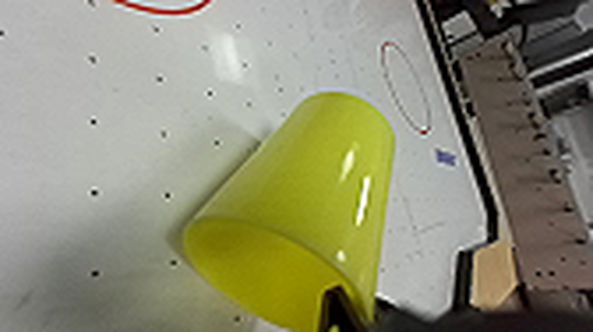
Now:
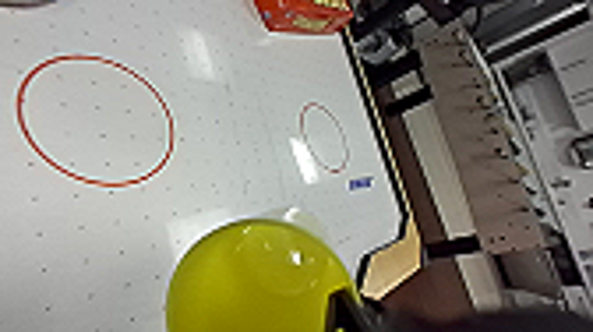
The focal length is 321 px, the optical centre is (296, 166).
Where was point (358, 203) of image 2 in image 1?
[446, 181]
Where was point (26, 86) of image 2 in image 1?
out of view
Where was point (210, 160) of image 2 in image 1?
[272, 42]
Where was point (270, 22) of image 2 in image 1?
out of view
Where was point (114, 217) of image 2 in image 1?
[92, 48]
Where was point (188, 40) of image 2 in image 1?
out of view
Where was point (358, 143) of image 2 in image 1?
[438, 110]
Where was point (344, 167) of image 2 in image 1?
[429, 131]
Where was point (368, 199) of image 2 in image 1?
[455, 181]
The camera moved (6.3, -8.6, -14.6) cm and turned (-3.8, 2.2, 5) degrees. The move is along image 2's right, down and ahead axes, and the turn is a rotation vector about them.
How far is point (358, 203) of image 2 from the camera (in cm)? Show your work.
Match in image 1: (446, 181)
Lens distortion: small
Without the rotation = (446, 181) rotated by (3.8, -2.2, -5) degrees = (431, 147)
Disparity in x = 431 - 358 = 73 px
Pixels from centre = 431 - 296 = 135 px
Depth = (focal length * move right - pixels from centre * move ahead) / disparity = (321 * 6.3 - 135 * (-14.6)) / 73 = (2022.3 - (-1971)) / 73 = 3993.3 / 73 = 54.7 cm
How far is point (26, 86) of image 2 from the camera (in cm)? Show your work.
Match in image 1: out of view, so can't triangulate
Depth by eye ~ 24.3 cm
